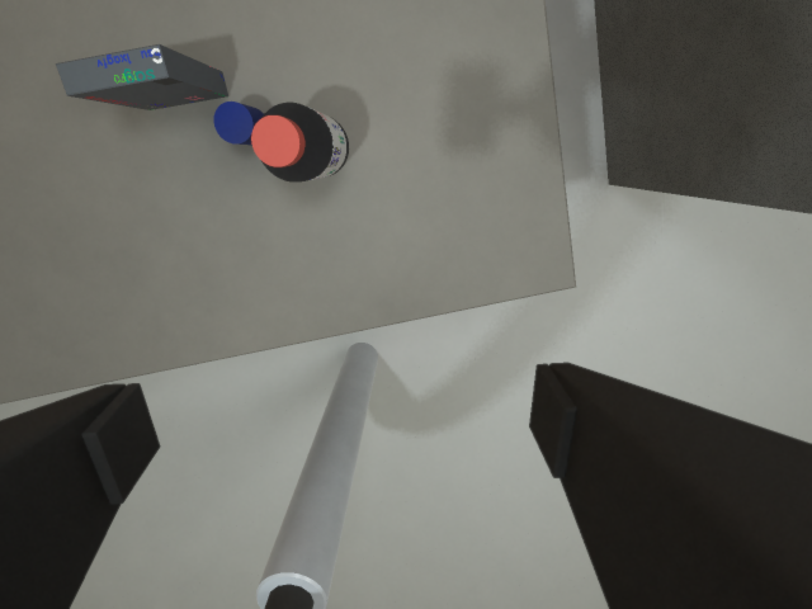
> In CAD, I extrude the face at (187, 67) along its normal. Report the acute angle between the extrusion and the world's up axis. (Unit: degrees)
90 deg
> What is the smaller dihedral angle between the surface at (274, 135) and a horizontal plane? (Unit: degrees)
0 deg
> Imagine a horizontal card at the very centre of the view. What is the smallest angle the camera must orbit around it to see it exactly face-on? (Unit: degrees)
19 deg
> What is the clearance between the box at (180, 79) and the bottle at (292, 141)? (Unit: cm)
6.0 centimeters
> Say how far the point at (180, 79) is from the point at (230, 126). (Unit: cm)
5.0 centimeters
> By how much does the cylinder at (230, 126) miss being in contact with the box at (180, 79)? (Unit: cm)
1.3 centimeters
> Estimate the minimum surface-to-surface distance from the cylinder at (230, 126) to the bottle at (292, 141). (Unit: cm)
1.9 centimeters
